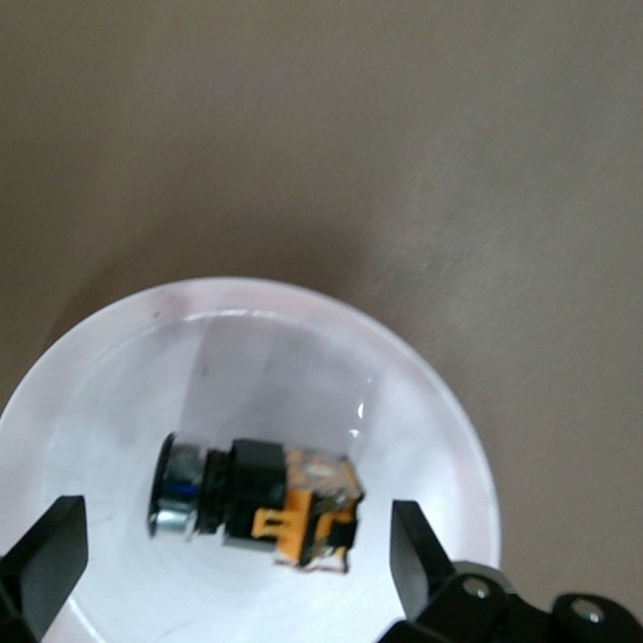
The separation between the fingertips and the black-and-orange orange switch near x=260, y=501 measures 0.6 cm.
